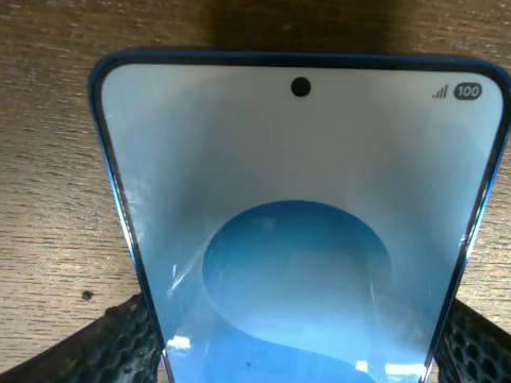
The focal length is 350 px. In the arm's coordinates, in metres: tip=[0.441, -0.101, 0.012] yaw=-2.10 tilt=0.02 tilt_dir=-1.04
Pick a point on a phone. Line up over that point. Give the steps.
Phone: pixel (302, 164)
Spot straight below the gripper: (301, 314)
Error right in the picture: about 0.000 m
Error up in the picture: about 0.048 m
Picture right, in the arm's axes = (cos(yaw), sin(yaw)) = (cos(-2.10), sin(-2.10)) = (-0.505, -0.863)
Picture up, in the arm's axes = (-sin(yaw), cos(yaw)) = (0.863, -0.505)
Move = error right * picture right + error up * picture up = 0.000 * (-0.505, -0.863) + 0.048 * (0.863, -0.505) = (0.041, -0.024) m
New position = tip + move = (0.441, -0.101) + (0.041, -0.024) = (0.482, -0.125) m
Length of the move = sqrt(0.041^2 + (-0.024)^2) = 0.048 m
Lined up already (within 0.02 m)? 0.048 >= 0.02, so no
